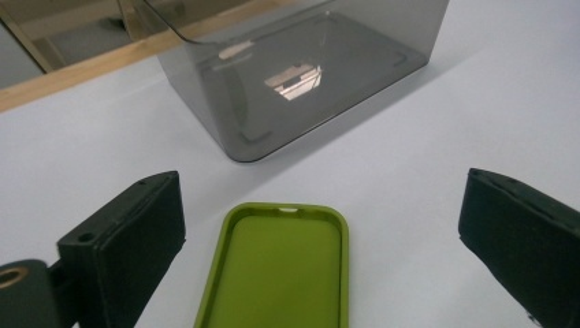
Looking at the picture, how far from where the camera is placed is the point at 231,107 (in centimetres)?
18.0

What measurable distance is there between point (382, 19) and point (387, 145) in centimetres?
9.0

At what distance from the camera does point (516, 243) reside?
72 millimetres

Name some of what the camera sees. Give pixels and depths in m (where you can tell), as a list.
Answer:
- smoky clear plastic box (301, 75)
- green phone case (277, 269): 0.170 m

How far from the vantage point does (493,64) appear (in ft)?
0.930

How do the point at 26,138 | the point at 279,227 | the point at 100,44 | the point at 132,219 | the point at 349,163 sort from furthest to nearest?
the point at 100,44 → the point at 26,138 → the point at 349,163 → the point at 279,227 → the point at 132,219

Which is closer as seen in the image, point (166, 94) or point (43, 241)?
point (43, 241)

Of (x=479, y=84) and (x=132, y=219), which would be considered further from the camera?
(x=479, y=84)

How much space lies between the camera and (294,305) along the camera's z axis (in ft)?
0.516

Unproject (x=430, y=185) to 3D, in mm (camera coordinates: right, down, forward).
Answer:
(96, 15, 201)

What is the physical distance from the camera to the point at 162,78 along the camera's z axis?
0.310 meters

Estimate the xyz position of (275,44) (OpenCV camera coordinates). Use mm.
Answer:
(-8, -67, 167)

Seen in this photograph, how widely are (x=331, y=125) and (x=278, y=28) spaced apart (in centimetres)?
10.3

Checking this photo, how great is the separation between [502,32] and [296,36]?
0.917 ft

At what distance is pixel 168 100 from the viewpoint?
11.18 inches

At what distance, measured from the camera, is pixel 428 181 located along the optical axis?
0.203 m

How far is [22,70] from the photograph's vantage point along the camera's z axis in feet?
3.570

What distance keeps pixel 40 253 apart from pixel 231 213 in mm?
127
